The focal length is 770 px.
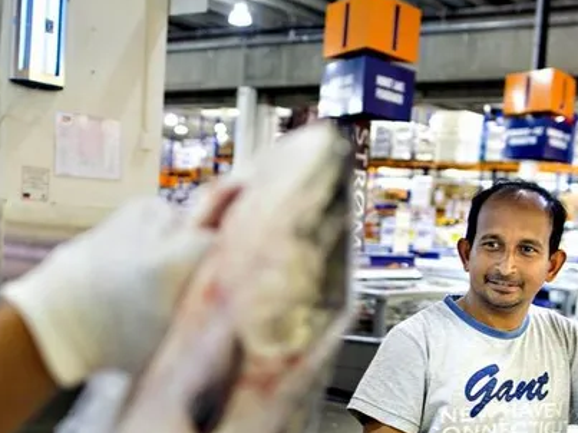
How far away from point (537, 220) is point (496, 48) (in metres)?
11.0

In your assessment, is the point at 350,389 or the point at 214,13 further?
the point at 214,13

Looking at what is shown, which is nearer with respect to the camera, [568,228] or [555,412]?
[555,412]

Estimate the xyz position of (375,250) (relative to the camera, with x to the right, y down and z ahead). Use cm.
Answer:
(122, 48, 1095)

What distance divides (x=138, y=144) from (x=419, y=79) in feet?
32.6

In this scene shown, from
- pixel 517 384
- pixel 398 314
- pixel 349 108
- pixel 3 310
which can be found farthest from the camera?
pixel 398 314

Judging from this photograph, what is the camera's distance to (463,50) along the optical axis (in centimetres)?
1248

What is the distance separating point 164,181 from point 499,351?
1394 centimetres

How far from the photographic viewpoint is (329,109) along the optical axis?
18.6ft

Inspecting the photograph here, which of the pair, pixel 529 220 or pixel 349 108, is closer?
pixel 529 220

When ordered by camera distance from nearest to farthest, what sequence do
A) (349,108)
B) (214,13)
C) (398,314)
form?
(349,108) → (398,314) → (214,13)

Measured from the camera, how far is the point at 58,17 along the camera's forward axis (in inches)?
127

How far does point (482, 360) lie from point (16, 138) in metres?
2.25

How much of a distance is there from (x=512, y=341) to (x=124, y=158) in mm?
2313

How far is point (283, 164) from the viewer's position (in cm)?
63

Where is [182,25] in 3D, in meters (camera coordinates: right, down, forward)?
(-2.04, -3.68, 14.92)

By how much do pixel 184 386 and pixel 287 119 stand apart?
12318mm

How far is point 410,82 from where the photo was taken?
5.64 m

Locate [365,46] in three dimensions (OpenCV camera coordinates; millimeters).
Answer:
(515, -1150, 5262)

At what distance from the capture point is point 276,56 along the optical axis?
1407cm

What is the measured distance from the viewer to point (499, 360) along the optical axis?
5.86 feet

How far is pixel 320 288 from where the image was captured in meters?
0.64

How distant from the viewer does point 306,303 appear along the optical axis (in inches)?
24.6
